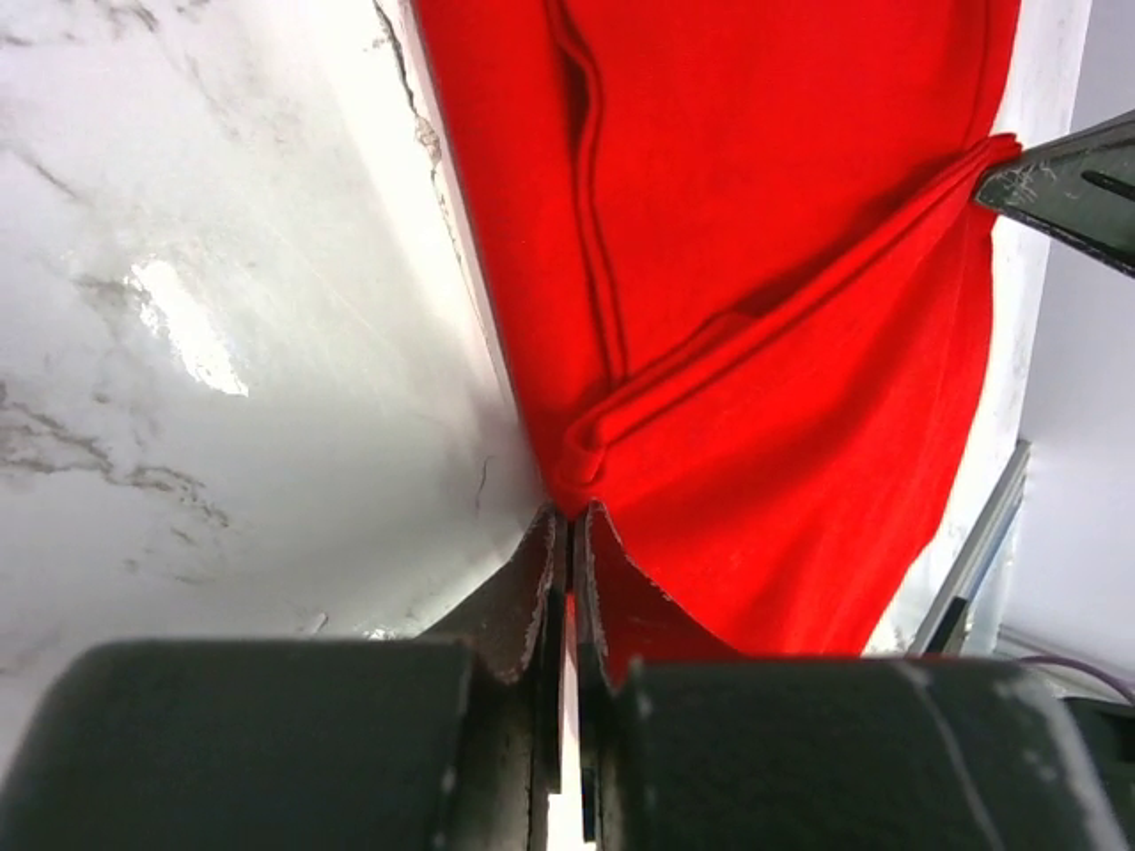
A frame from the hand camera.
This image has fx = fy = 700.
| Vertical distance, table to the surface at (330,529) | 0 in |
